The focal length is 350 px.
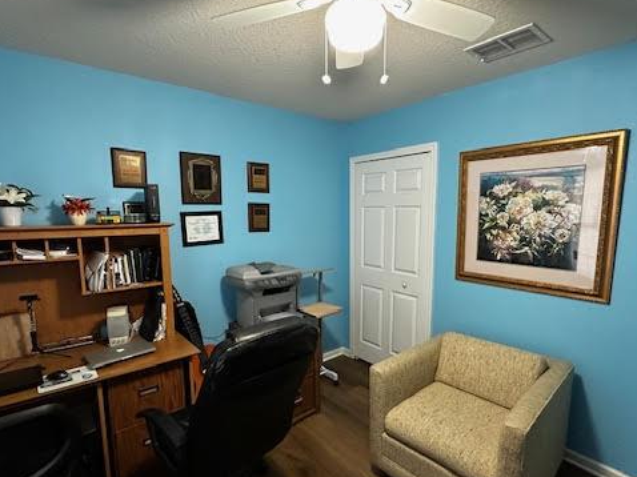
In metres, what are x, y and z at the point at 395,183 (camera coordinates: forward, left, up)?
(3.01, -0.68, 0.47)

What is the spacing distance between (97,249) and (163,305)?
1.67ft

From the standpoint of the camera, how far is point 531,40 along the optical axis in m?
1.77

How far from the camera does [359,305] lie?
341 centimetres

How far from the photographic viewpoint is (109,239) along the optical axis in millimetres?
2202

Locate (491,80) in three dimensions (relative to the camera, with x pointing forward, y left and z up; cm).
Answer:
(231, -116, 104)

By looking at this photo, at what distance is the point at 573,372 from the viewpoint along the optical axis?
1.88 meters

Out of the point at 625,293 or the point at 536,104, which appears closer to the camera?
the point at 625,293

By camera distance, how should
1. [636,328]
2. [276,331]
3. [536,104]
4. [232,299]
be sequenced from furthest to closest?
[232,299]
[536,104]
[636,328]
[276,331]

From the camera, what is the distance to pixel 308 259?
3.29 metres

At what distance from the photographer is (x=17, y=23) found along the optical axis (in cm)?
172

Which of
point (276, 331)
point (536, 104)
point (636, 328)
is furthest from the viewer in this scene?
point (536, 104)

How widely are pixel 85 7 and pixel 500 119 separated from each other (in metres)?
2.30

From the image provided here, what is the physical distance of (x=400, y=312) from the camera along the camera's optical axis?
302cm

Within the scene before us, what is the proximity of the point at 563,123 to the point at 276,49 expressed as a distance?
5.53 feet

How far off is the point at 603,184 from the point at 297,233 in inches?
87.8

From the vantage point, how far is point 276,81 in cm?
239

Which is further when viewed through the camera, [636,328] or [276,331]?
[636,328]

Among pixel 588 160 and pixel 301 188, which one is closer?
pixel 588 160

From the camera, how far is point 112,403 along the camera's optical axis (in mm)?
1760

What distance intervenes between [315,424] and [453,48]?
99.3 inches

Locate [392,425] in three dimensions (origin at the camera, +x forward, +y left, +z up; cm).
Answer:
(180, -41, -101)

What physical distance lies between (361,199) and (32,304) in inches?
98.5
